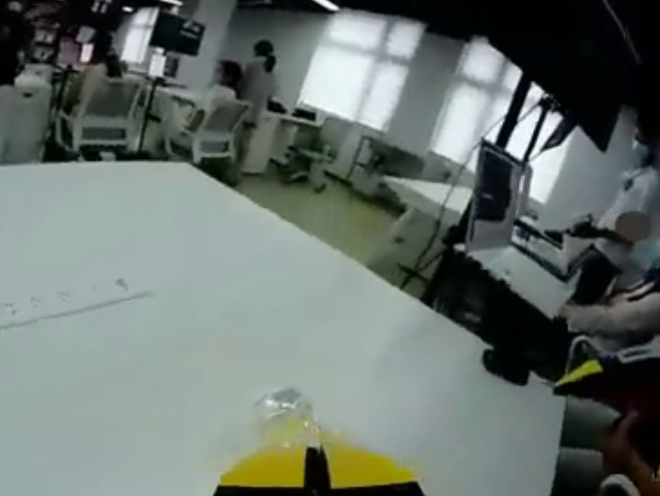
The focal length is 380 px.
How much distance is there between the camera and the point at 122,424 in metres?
0.28

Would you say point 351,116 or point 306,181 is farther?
point 351,116

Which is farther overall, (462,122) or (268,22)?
(268,22)

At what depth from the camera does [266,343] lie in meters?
0.48

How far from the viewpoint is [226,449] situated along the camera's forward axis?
307 mm

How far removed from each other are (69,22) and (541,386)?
364.7 cm

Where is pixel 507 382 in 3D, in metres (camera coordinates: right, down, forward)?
(0.301, 0.222, 0.567)

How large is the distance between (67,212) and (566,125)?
69.59 inches

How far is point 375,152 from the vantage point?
500.1 centimetres

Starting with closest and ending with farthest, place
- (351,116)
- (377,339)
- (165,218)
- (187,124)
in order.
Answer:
(377,339) → (165,218) → (187,124) → (351,116)

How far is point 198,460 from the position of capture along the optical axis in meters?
0.28

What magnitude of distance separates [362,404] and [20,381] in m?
0.38

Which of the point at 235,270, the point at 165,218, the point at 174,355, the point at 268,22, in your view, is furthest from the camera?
the point at 268,22

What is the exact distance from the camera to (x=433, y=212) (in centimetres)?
208.2

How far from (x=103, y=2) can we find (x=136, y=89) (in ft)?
3.44

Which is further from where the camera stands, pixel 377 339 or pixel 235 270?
pixel 235 270

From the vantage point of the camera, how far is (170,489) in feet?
0.81

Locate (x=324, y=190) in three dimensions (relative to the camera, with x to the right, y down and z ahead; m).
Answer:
(-0.067, -0.722, 4.817)

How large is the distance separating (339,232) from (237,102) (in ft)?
4.79

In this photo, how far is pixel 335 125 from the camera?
16.508ft

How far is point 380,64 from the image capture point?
16.348 feet

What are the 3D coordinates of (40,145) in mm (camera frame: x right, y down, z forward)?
(-2266, -844, 2310)

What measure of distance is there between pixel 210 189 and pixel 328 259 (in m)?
0.41
